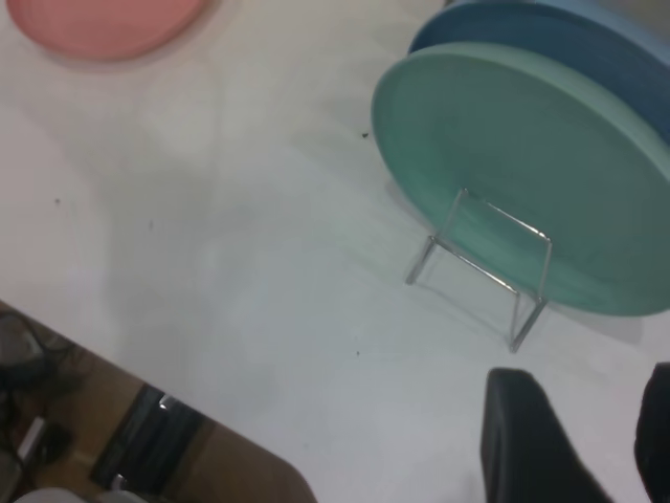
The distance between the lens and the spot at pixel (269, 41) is 54.7 centimeters.
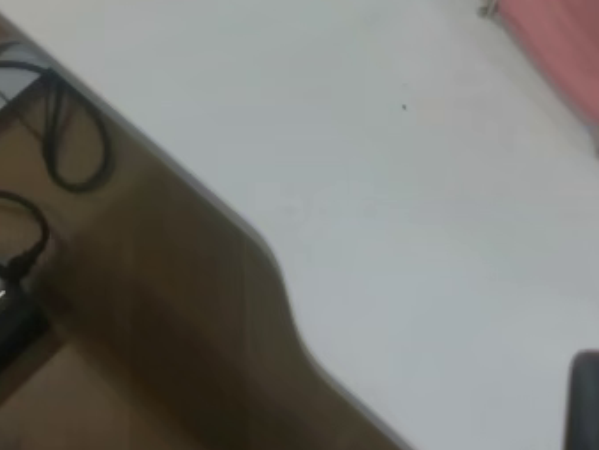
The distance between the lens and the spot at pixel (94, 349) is 139.3 centimeters.
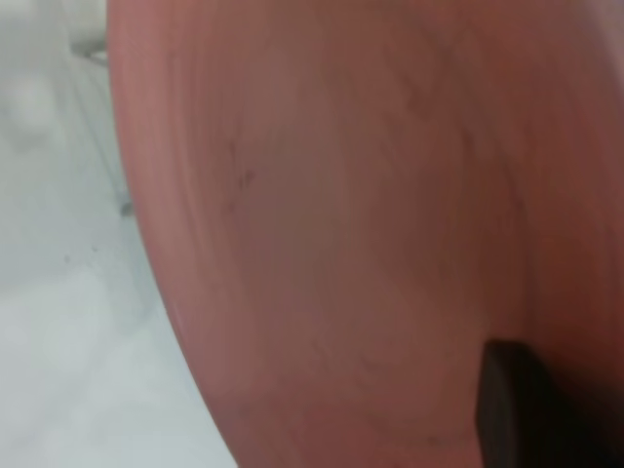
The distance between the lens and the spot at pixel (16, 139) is 28.7 centimeters.
